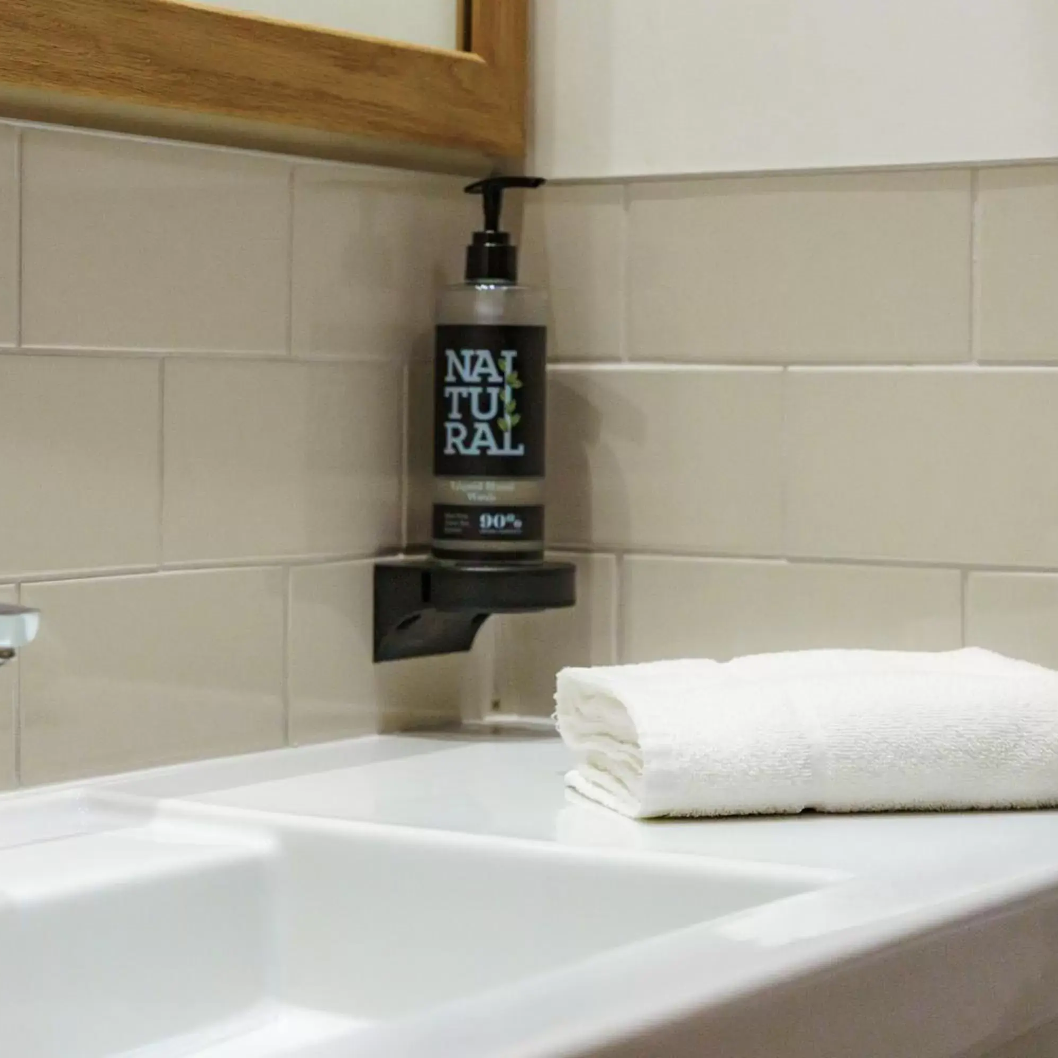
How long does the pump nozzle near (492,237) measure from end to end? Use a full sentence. Measured end to end, the pump nozzle near (492,237) is approximately 5 cm.
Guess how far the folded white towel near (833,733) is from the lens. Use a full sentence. The camera is separated from the folded white towel near (833,733) by 137 cm.
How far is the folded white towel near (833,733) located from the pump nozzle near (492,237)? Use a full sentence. The folded white towel near (833,733) and the pump nozzle near (492,237) sit about 34 cm from each other.
